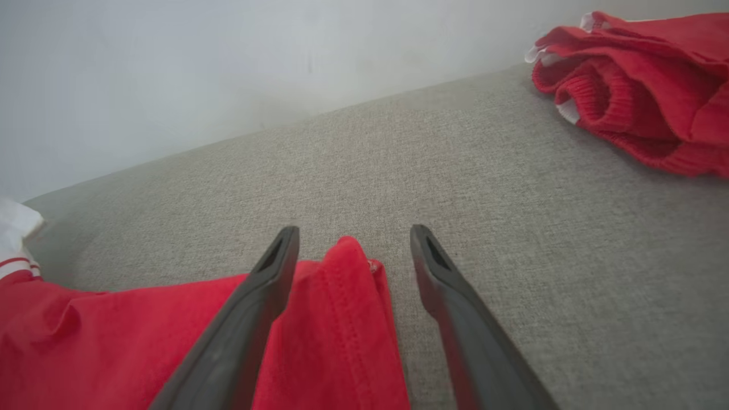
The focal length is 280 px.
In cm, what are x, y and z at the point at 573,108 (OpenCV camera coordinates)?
(11.9, -5.4, 15.5)

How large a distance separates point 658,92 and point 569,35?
0.065m

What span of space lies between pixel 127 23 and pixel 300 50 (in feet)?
0.635

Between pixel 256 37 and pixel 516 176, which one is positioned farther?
pixel 256 37

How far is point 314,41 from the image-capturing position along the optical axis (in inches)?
11.94

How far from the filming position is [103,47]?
0.312m

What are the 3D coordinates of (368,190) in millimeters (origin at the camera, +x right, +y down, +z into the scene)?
(3, -8, 161)

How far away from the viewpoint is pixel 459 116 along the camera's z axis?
19.0cm

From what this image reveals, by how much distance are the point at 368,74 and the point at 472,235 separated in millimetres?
259

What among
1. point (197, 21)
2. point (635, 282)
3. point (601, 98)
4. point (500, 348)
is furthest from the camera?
point (197, 21)

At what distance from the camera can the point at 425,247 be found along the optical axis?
91 millimetres

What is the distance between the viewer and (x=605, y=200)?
124 millimetres

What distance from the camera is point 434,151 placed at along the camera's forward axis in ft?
0.560

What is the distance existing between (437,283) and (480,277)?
4.6 centimetres

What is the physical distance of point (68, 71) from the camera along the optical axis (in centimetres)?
33.0

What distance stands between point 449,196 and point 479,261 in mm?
39

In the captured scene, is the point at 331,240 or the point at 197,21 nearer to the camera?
the point at 331,240

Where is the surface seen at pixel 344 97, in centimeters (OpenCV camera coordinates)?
(-2.3, -13.1, 34.3)

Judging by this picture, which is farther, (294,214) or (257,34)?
(257,34)

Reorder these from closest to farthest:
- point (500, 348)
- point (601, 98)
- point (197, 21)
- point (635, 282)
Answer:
point (500, 348) < point (635, 282) < point (601, 98) < point (197, 21)

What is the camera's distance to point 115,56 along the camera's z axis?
320mm

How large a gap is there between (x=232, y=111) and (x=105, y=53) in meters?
0.153

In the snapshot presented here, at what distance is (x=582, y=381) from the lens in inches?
3.41
